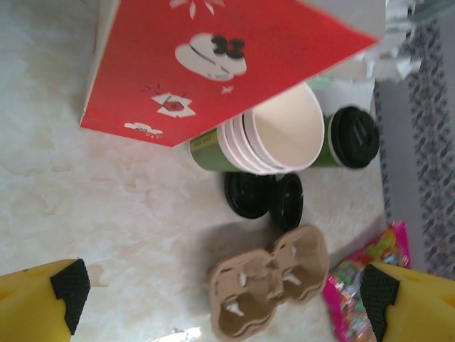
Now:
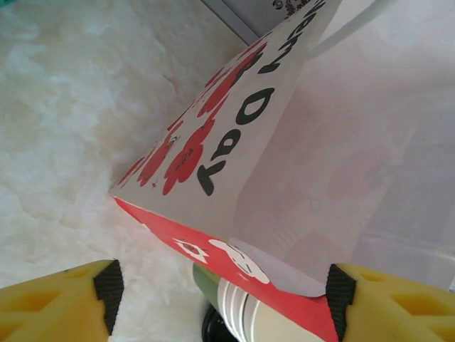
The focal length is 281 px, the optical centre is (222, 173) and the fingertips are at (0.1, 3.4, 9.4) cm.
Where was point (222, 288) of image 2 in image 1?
[222, 138]
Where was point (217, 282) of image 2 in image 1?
[216, 139]
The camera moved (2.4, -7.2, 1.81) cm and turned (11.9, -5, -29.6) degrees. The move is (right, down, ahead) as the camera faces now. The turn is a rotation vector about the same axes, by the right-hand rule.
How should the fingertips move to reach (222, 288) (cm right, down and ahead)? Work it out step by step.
Same point in image 1: (222, 138)
Lens distortion: small
Corrected for the turn = (222, 138) rotated by (-11.9, 5, 29.6) degrees = (248, 205)
Shift in y = 205 − 288 = -83 px
Pixels from centre = 205 − 173 = 32 px
Depth = (focal length × move down − pixels from centre × move ahead) / shift = (281 × (-7.2) − 32 × 1.81) / (-83) = (-2023.2 − 57.92) / (-83) = -2081.12 / (-83) = 25.1 cm
Right of the camera = (x − centre x) × depth / focal length = (222 − 222) × 25.1 / 281 = 0.0 cm
Down from the camera = (y − centre y) × depth / focal length = (288 − 173) × 25.1 / 281 = 10.3 cm
From the fingertips = (right, down, depth) − fingertips = (0.0, 10.3, 25.1) − (0.1, 3.4, 9.4) = (-0.1, 6.9, 15.7) cm
Is that point where the fingertips would close? no
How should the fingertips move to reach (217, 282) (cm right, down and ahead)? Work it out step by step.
Same point in image 1: (216, 139)
Lens distortion: small
Corrected for the turn = (216, 139) rotated by (-11.9, 5, 29.6) degrees = (242, 203)
Shift in y = 203 − 282 = -79 px
Pixels from centre = 203 − 173 = 30 px
Depth = (focal length × move down − pixels from centre × move ahead) / shift = (281 × (-7.2) − 30 × 1.81) / (-79) = (-2023.2 − 54.3) / (-79) = -2077.5 / (-79) = 26.3 cm
Right of the camera = (x − centre x) × depth / focal length = (217 − 222) × 26.3 / 281 = -0.5 cm
Down from the camera = (y − centre y) × depth / focal length = (282 − 173) × 26.3 / 281 = 10.2 cm
From the fingertips = (right, down, depth) − fingertips = (-0.5, 10.2, 26.3) − (0.1, 3.4, 9.4) = (-0.6, 6.8, 16.9) cm
Is that point where the fingertips would close? no
